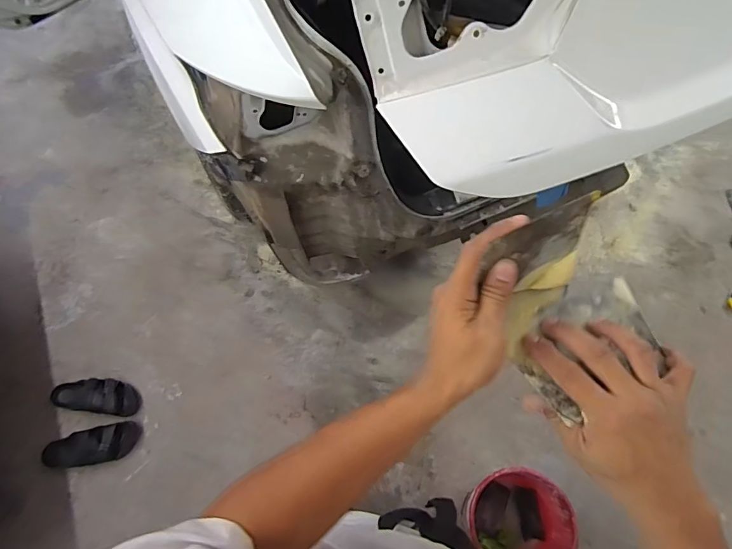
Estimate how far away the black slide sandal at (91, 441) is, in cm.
146.3
